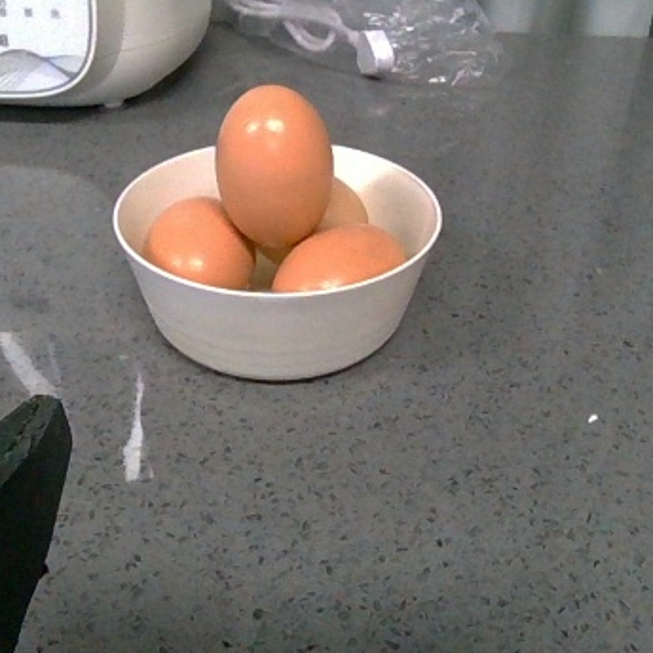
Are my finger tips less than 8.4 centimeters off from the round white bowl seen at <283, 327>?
No
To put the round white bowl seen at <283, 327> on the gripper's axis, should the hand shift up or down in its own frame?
Down
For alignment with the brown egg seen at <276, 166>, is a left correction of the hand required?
Yes
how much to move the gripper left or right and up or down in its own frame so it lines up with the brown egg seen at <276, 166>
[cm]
Left: 1.7 centimeters and down: 3.3 centimeters
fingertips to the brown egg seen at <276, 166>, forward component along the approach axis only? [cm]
15.9 centimeters
